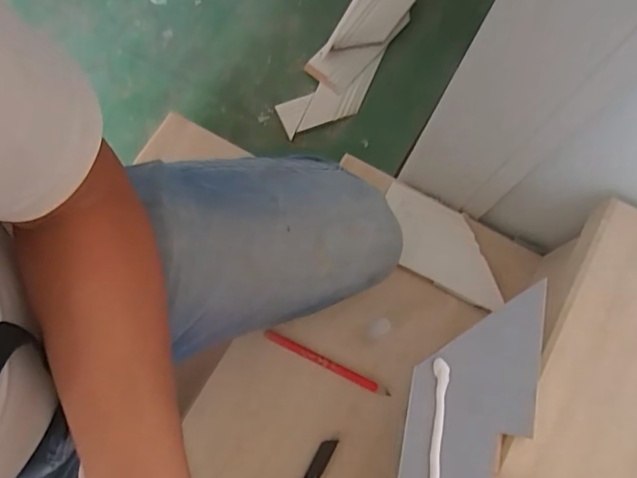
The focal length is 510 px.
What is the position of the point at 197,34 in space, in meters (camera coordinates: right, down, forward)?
(-0.273, -0.461, 1.141)

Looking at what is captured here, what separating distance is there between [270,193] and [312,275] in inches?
3.48

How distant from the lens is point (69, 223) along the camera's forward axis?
31.5 cm

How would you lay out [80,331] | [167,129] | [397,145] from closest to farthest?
[80,331] < [167,129] < [397,145]

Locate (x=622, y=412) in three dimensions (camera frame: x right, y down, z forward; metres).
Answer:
(0.249, 0.143, 0.445)

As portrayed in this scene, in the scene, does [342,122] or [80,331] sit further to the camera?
[342,122]

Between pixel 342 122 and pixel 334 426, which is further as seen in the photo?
pixel 342 122

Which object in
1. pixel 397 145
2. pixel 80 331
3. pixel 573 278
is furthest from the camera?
pixel 397 145

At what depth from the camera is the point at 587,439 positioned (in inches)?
17.15

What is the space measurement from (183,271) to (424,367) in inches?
8.55

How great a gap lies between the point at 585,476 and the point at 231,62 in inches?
38.94

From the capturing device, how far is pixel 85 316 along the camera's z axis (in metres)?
0.312

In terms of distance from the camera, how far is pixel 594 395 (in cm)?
44.7

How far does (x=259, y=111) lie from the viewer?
1085 millimetres

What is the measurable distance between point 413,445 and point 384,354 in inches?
7.71

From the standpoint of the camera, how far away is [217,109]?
1061 mm

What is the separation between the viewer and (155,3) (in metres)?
1.138

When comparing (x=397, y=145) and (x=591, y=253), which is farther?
(x=397, y=145)

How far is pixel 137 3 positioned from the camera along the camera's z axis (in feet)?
3.743

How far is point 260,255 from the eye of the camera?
1.523 ft

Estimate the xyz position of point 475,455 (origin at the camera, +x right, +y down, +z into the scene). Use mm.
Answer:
(123, 171, 416)

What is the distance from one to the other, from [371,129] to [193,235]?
69.8cm

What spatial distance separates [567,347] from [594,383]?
35mm
